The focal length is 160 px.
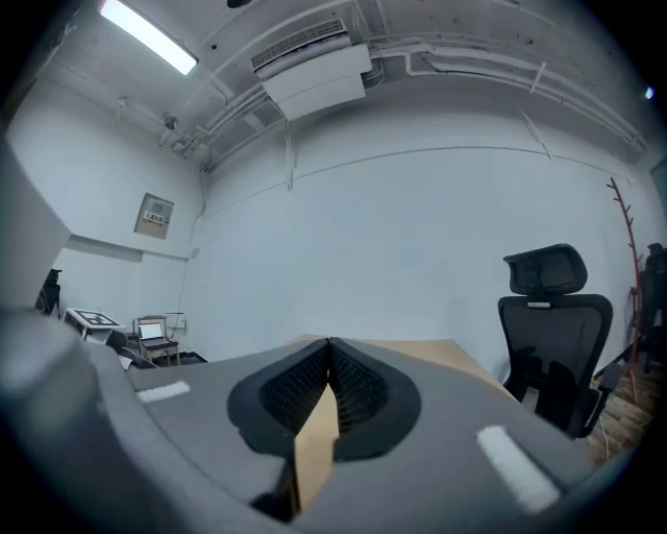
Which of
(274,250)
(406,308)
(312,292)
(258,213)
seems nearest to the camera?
(406,308)

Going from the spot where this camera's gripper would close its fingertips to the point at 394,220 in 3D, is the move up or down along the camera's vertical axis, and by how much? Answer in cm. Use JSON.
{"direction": "up", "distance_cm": 35.7}

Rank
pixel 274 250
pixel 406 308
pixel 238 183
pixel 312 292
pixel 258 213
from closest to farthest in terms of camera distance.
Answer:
pixel 406 308 → pixel 312 292 → pixel 274 250 → pixel 258 213 → pixel 238 183

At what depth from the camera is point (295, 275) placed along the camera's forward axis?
4.117 ft

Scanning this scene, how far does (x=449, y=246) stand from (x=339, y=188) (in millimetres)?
952

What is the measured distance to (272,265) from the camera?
1.353 m

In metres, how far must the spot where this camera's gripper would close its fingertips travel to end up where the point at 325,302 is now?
1.051

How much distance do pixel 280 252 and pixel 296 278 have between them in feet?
0.951

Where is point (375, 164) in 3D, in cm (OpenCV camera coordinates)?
(35.9, -82.8, 116.7)

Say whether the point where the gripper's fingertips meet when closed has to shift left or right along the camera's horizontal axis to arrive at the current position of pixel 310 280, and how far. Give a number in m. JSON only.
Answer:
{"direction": "left", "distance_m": 0.168}

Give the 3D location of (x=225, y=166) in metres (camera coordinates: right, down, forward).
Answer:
(-1.730, -1.571, 2.025)

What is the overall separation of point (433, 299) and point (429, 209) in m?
0.622

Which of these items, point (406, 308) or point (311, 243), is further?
point (311, 243)

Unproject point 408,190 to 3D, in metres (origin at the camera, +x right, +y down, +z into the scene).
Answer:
(0.561, -0.544, 1.048)

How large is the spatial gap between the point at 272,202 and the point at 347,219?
83.7cm

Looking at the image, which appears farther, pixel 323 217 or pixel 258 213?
pixel 258 213

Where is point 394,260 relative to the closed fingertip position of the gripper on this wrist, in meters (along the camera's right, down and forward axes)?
(0.422, -0.075, 0.912)

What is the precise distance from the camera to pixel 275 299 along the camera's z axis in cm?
128.4

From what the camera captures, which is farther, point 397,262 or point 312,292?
point 312,292

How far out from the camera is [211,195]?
2.038 metres

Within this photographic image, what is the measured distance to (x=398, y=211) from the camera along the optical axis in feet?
3.457

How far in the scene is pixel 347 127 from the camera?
1324mm

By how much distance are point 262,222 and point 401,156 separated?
1.422 metres

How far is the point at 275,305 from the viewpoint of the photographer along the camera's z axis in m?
1.277

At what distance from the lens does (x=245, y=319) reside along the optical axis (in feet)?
4.514

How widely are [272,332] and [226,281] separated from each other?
82.9cm

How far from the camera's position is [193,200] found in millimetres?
1904
